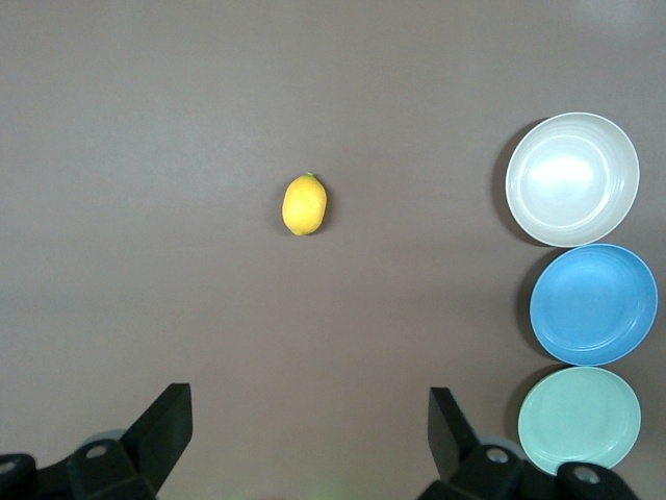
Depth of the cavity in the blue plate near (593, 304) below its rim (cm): 1.4
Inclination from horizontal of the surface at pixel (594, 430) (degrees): 0
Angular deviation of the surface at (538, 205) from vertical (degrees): 89
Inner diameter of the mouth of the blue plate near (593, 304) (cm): 18.2
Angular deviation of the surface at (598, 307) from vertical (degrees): 90
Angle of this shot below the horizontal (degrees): 82
